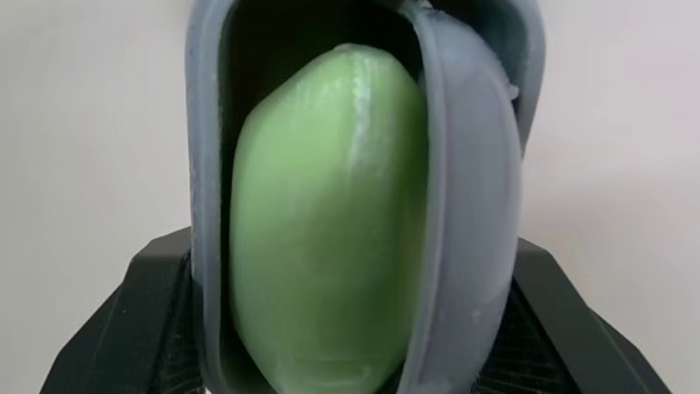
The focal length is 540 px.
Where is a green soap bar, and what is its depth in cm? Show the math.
Pixel: (331, 153)
Edge pixels: (231, 228), (421, 237)
Size in pixels = √((421 - 231)² + (237 - 228)²) = 190 px
True size ≈ 2.1 cm
Distance = focal length · true size / size in pixels = 540 · 2.1 / 190 = 6.0 cm
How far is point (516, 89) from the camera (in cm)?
6.7
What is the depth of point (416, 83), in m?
0.06
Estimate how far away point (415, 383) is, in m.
0.06
